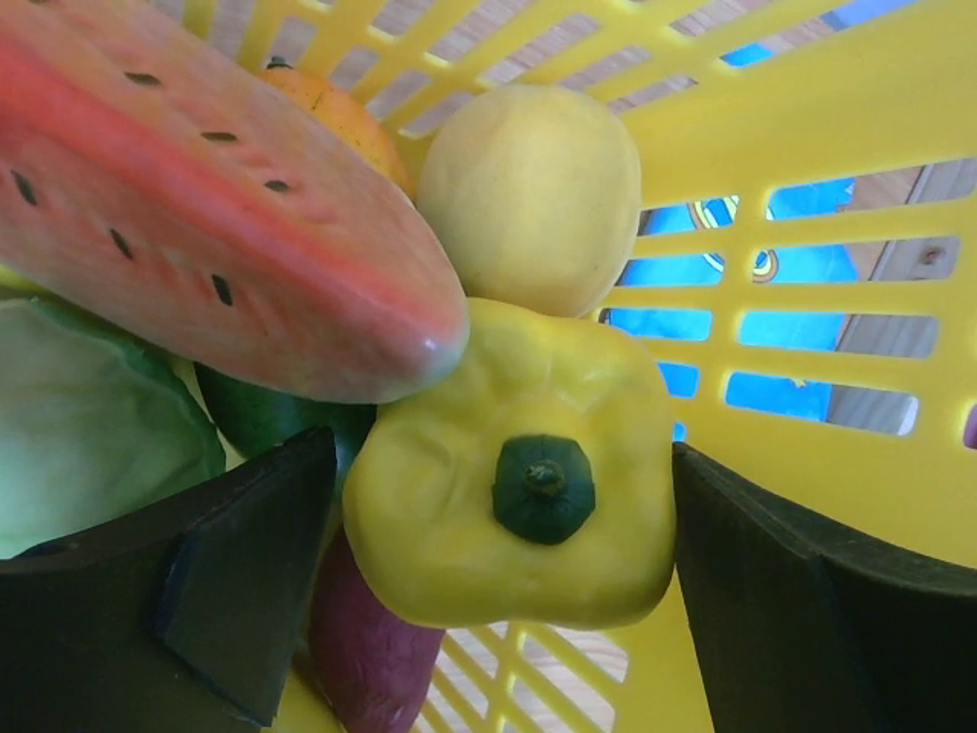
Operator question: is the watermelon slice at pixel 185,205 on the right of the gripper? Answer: No.
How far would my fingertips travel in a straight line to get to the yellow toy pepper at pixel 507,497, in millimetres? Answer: approx 40 millimetres
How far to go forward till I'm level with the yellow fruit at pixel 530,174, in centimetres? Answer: Close to 4.0 centimetres.
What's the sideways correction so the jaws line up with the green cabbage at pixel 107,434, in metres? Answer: My estimate is 0.079 metres to the left.
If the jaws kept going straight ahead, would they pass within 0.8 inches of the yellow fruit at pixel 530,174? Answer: No.
